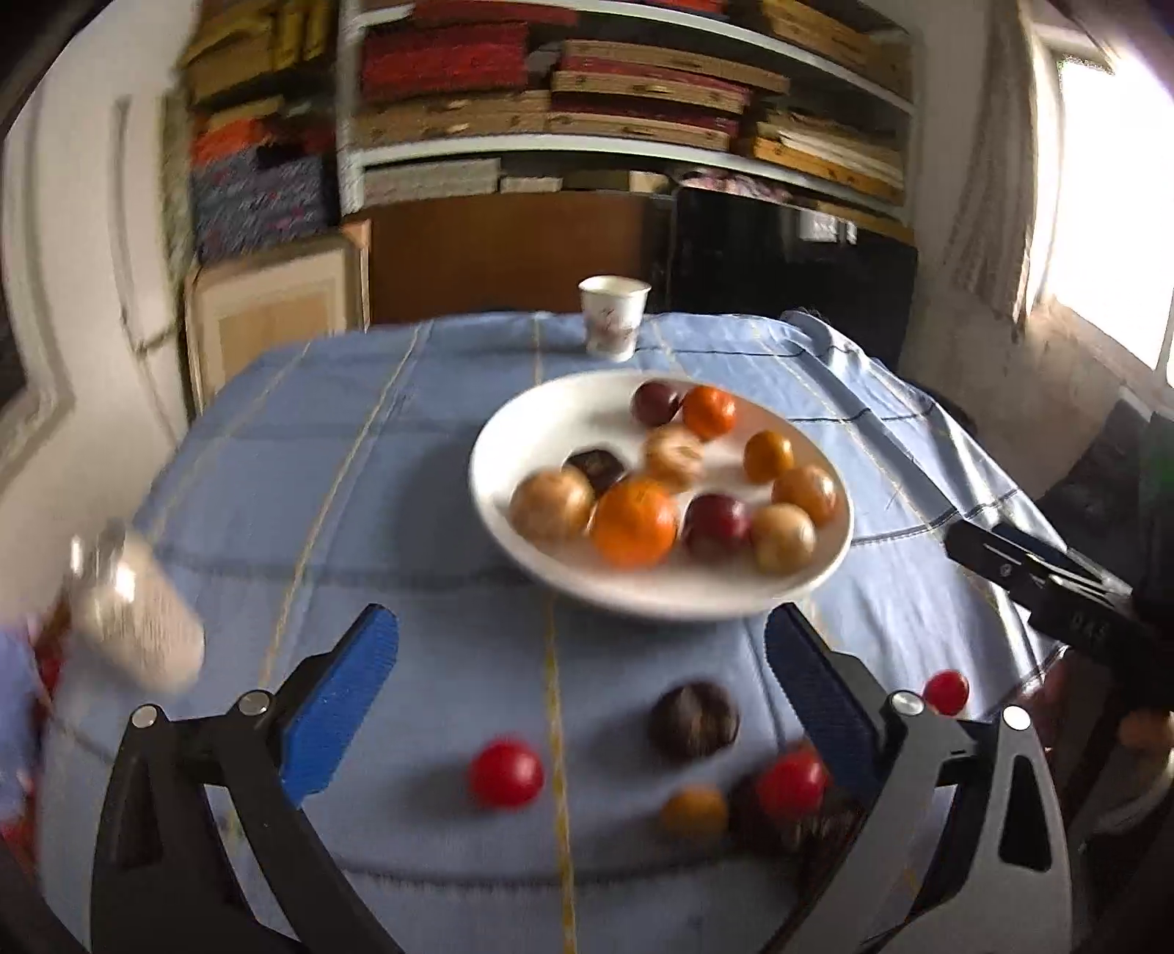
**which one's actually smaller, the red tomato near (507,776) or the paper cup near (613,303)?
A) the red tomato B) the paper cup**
A

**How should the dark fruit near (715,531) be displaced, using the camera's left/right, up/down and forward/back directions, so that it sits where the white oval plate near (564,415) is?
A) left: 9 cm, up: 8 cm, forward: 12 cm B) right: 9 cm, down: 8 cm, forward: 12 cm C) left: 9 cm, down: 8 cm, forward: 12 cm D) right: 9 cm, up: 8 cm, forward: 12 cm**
A

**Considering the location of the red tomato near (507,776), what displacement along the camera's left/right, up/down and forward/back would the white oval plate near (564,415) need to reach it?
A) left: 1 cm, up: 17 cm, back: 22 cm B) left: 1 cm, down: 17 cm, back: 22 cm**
B

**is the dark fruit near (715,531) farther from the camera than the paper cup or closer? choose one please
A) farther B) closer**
B

